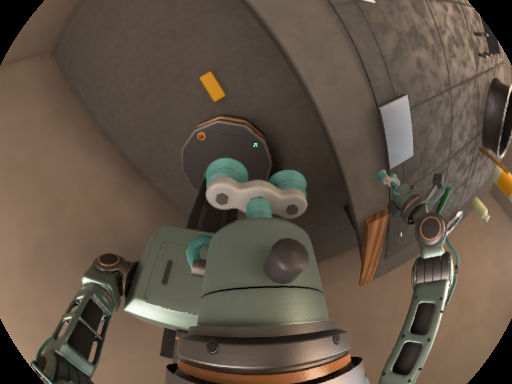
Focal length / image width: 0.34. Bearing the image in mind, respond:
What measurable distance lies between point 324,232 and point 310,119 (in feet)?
4.229

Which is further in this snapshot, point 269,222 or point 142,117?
point 142,117

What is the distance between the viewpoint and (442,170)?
1.321 ft

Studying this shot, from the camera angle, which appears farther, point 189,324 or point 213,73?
point 213,73

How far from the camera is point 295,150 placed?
4.001 feet

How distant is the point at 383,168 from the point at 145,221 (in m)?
1.500

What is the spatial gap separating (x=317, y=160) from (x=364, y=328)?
1.983 meters

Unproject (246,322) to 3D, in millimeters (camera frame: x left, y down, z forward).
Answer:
(3, 35, 37)

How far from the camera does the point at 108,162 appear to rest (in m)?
1.009

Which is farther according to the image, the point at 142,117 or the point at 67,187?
the point at 142,117

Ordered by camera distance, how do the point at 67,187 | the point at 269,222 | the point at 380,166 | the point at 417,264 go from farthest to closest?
the point at 67,187
the point at 380,166
the point at 417,264
the point at 269,222

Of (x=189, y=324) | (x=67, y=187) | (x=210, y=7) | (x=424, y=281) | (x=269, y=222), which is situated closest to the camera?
(x=269, y=222)

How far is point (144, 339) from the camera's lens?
0.641 m

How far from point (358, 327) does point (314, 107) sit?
2.287 metres

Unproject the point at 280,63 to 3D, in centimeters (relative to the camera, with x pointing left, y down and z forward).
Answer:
(-15.0, -78.7, 84.3)

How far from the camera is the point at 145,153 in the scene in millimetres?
1186

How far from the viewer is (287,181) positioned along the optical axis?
0.123 m

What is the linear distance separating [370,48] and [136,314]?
787 millimetres

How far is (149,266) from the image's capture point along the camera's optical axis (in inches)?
13.10

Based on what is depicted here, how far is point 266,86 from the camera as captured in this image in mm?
939

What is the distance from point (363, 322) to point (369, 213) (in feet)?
6.077

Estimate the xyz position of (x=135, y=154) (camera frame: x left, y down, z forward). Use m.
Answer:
(1.017, -0.317, 1.183)

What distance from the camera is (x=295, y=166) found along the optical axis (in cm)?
130.3
